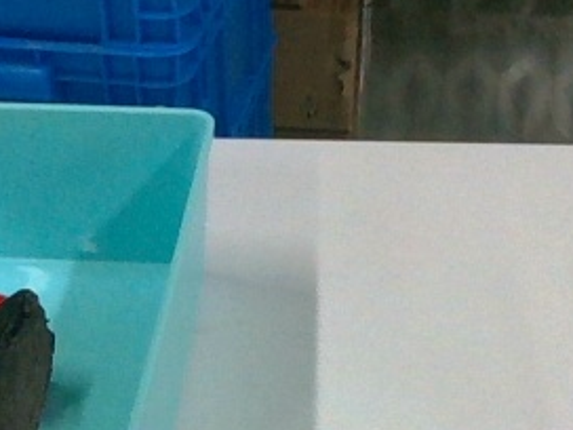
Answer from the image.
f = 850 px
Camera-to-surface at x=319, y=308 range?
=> 19.0 inches or so.
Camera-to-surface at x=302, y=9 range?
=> 41.5 inches or so.
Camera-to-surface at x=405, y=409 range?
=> 16.8 inches or so.
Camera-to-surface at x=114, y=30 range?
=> 25.1 inches or so.
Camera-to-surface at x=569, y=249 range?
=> 20.9 inches or so.
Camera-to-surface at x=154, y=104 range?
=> 26.1 inches or so.
